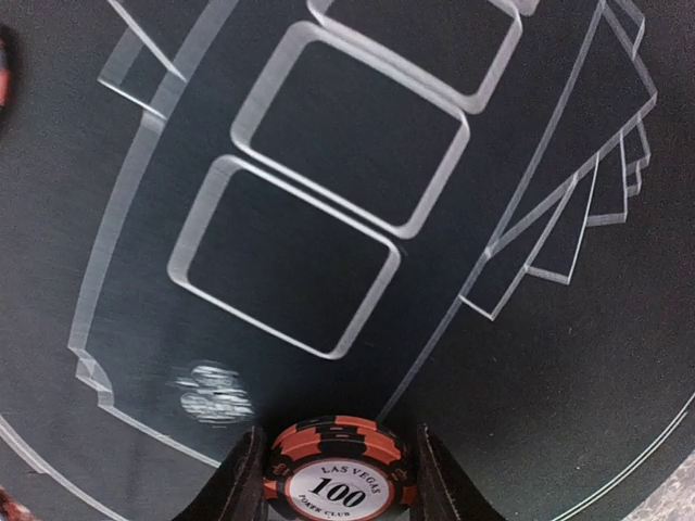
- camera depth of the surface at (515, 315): 3.6 inches
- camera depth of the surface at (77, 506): 4.0 inches
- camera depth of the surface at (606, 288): 3.6 inches
